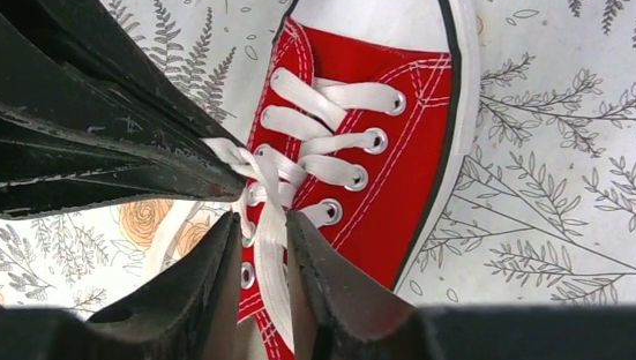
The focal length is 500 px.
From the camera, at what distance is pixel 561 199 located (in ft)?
0.698

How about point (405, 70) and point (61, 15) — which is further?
point (405, 70)

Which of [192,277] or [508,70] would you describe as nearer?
[192,277]

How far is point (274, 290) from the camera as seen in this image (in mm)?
179

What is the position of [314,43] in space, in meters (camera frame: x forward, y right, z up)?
(0.199, -0.002, 0.055)

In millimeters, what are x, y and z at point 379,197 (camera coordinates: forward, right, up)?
(193, 22, -7)

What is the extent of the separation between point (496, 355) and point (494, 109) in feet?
0.660

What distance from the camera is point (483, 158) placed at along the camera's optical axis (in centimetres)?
22.2

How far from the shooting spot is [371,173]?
0.626 feet

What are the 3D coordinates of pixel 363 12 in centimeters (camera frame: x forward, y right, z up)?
(19.2, 1.7, 6.4)

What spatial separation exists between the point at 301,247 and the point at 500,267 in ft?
0.444

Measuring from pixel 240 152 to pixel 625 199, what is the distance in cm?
15.1

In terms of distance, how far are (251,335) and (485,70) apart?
161 mm

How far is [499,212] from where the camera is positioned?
22.0cm

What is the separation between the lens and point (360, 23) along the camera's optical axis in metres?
0.192

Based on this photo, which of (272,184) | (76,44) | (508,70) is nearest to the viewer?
(76,44)

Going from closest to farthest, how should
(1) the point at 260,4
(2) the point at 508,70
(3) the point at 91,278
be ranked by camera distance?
(2) the point at 508,70 < (1) the point at 260,4 < (3) the point at 91,278

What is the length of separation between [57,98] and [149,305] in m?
0.058

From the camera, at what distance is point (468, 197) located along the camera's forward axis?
8.82 inches

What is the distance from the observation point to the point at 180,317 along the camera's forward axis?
0.237 ft

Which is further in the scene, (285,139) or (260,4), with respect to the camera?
(260,4)

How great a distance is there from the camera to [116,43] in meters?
0.123

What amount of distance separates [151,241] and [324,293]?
8.23 inches
